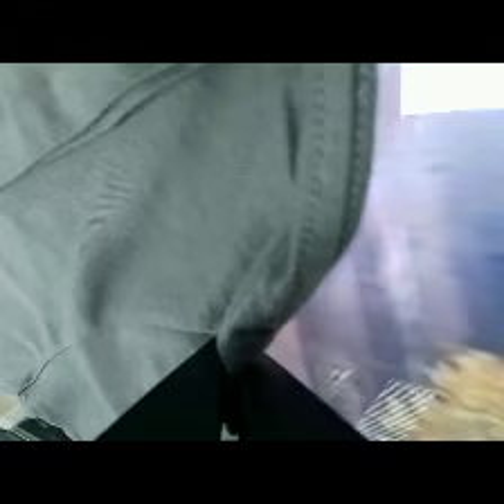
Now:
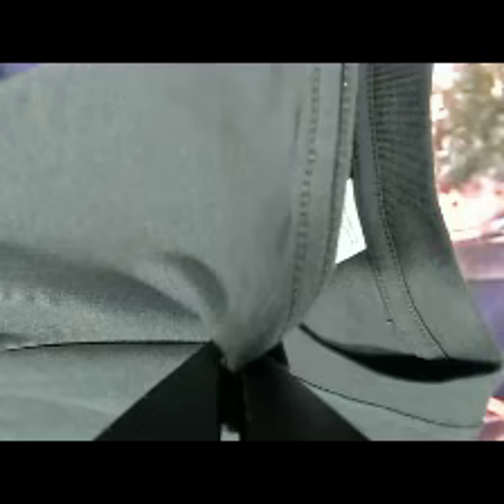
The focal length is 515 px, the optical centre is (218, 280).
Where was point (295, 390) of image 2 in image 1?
on the gripper
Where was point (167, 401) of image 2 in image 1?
on the gripper
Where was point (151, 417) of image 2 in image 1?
on the gripper
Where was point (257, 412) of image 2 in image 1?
on the gripper
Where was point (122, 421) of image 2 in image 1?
on the gripper
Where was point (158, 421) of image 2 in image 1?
on the gripper
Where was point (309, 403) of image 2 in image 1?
on the gripper
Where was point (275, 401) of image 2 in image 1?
on the gripper
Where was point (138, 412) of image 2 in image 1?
on the gripper
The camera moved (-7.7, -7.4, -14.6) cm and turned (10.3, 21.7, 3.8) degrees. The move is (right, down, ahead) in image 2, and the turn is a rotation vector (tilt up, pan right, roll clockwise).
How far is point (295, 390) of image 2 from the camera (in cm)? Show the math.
Same point in image 1: it moves with the camera, so can't triangulate
Depth by eye ≈ 14.7 cm
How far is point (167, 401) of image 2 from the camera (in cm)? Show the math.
Same point in image 1: it moves with the camera, so can't triangulate
Depth by eye ≈ 13.9 cm
